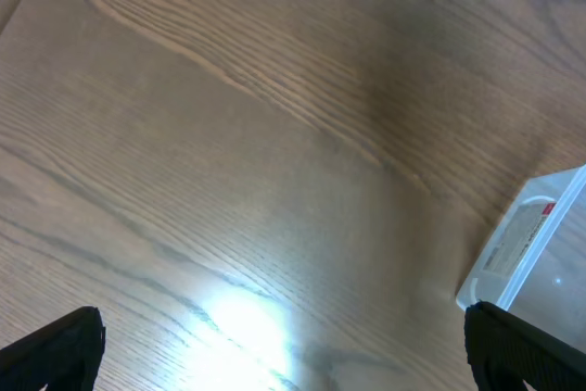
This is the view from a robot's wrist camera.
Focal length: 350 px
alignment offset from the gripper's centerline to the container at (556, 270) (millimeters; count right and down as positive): (+285, +167)
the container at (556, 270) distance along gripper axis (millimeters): 235
